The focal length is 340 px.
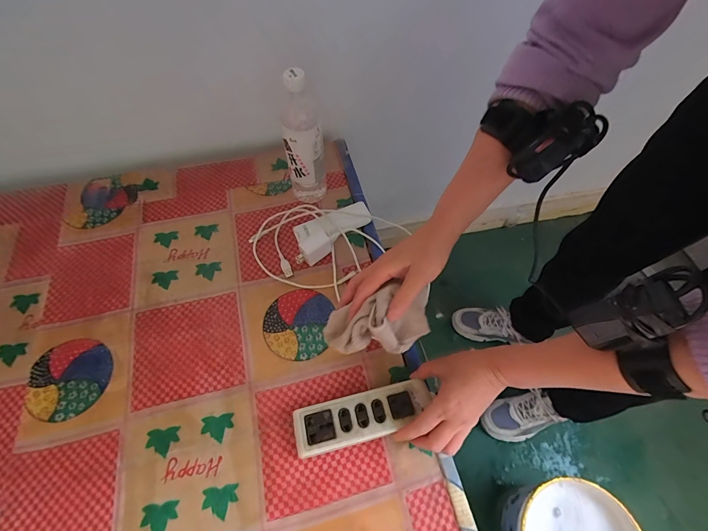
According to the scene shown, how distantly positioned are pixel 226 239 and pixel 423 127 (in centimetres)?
55.9

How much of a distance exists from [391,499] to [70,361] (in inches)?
18.57

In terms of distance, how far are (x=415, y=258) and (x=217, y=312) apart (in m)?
0.320

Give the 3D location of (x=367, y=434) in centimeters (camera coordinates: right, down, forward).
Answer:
(1.7, 20.5, 41.1)

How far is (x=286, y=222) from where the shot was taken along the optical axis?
592mm

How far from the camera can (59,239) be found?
1.881ft

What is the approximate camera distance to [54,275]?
0.542 meters

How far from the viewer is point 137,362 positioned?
18.77 inches

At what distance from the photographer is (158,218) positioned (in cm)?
60.5

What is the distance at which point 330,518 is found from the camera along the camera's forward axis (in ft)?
1.278

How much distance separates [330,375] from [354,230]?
9.74 inches

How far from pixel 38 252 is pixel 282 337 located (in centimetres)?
44.4

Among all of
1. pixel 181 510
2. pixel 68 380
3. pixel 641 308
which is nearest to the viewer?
pixel 641 308

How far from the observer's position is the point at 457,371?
1.304 feet

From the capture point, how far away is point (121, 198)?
2.051ft

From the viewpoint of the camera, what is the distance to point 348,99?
0.652 m

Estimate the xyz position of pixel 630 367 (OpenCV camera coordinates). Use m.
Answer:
(0.231, 0.085, 0.282)

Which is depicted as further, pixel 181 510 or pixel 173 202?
pixel 173 202

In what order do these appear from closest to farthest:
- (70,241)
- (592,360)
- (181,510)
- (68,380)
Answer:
(592,360), (181,510), (68,380), (70,241)

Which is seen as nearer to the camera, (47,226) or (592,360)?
(592,360)

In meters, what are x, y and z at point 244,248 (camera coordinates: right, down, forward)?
(-0.186, -0.029, 0.577)

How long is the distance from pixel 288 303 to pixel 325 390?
5.59 inches

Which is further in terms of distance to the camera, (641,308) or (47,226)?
(47,226)
